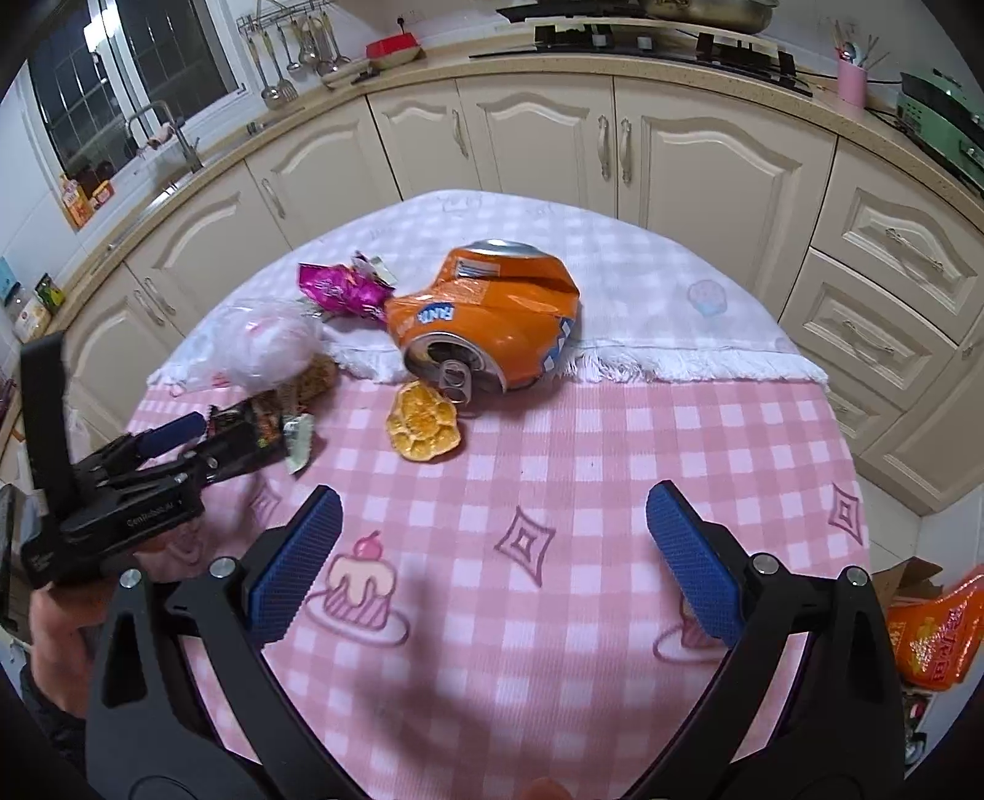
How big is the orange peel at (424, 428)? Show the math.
Actual size ≈ 4.1 cm
Opposite edges: (408, 382), (435, 458)
Apparent size = sqrt((435 - 408)^2 + (458 - 382)^2) = 81 px
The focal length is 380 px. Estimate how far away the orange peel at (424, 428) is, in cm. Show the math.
Distance = focal length * actual size / apparent size = 380 * 4.1 / 81 = 19.2 cm
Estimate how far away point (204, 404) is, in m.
0.237
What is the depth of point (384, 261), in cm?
28.8
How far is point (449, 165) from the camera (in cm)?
94.9
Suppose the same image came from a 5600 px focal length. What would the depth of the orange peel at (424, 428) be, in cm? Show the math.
Distance = focal length * actual size / apparent size = 5600 * 4.1 / 81 = 283.5 cm
